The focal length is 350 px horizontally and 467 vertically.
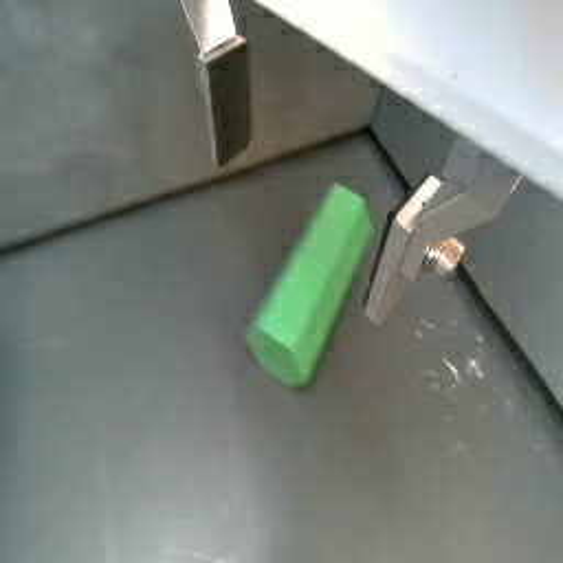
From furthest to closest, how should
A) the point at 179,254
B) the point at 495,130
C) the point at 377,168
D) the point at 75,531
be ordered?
the point at 377,168
the point at 179,254
the point at 75,531
the point at 495,130

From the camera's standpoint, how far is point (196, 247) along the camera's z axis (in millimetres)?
257

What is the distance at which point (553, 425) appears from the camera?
0.660 feet

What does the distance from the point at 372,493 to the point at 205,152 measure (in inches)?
8.50

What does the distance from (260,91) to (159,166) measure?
0.093 meters

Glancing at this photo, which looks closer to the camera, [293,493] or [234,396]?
[293,493]

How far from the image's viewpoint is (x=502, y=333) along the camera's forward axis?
22.5 centimetres

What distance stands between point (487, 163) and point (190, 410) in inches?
6.86

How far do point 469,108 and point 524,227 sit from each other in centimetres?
19.7

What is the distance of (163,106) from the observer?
0.261 metres

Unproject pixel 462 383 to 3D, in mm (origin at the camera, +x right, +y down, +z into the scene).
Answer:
(117, 46, 212)

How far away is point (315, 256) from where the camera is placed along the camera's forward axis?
0.682ft

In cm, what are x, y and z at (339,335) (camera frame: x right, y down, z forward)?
(4.3, 2.5, 22.6)

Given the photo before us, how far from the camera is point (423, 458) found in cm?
19.2

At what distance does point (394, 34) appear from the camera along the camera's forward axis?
0.241ft

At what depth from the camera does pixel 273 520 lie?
0.177 meters

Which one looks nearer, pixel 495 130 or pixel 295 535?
pixel 495 130

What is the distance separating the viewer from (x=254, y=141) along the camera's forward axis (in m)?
0.285

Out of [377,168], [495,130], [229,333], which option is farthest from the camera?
[377,168]

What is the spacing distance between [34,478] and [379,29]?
0.223 meters

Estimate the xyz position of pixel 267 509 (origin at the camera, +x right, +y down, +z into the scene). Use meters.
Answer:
(-0.004, 0.088, 0.179)

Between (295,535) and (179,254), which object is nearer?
(295,535)

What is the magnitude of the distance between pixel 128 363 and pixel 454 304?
21.9cm
